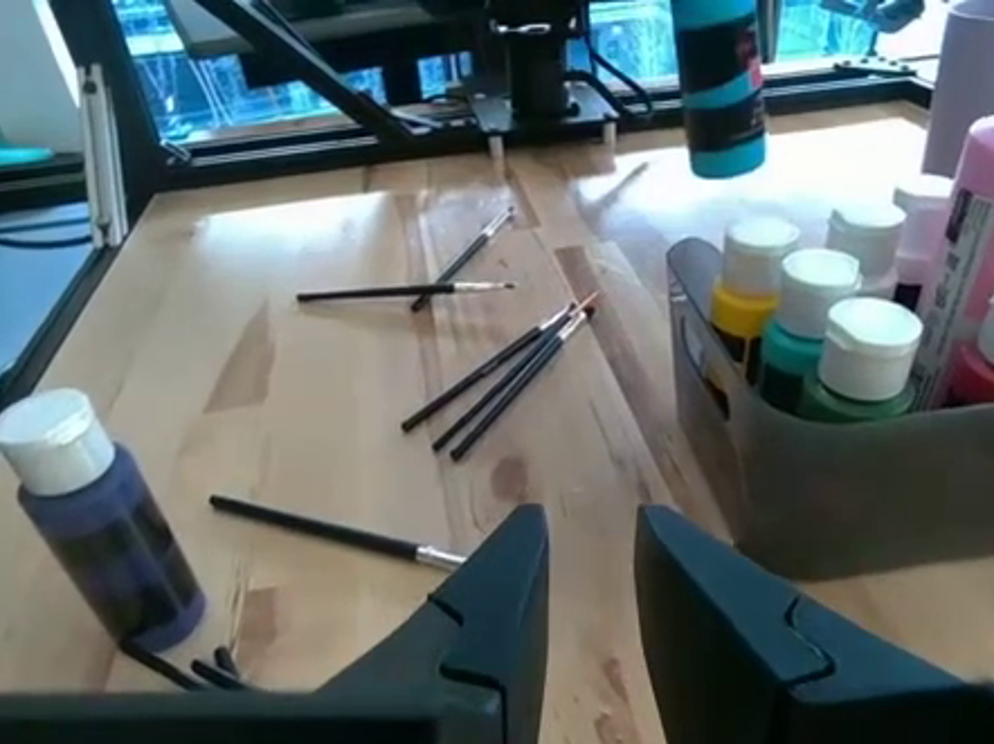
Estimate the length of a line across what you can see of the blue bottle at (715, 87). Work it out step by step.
Physical span ≈ 3.3 cm
Endpoints: (683, 90), (762, 84)
Span in pixels = √((762 − 683)² + (90 − 84)²) = 79 px
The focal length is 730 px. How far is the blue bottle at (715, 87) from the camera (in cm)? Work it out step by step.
Depth = focal length × physical span / span in pixels = 730 × 3.3 / 79 = 30.5 cm
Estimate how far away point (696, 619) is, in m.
0.076
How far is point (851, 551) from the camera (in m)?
0.264
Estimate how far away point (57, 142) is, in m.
3.213
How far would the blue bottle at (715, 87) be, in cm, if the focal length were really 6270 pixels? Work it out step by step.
Depth = focal length × physical span / span in pixels = 6270 × 3.3 / 79 = 261.9 cm
